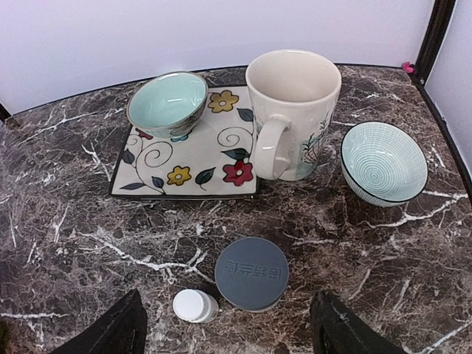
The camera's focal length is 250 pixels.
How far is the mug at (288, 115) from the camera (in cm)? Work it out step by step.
Physical size ≈ 7.4 cm
Edge pixels: (254, 115), (332, 115)
Size in pixels = 332 − 254 = 78 px
Distance = focal length × physical size ÷ size in pixels = 250 × 7.4 ÷ 78 = 23.7 cm
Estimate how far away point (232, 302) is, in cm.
15.3
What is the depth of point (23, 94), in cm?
54.7
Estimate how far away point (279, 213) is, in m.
0.296
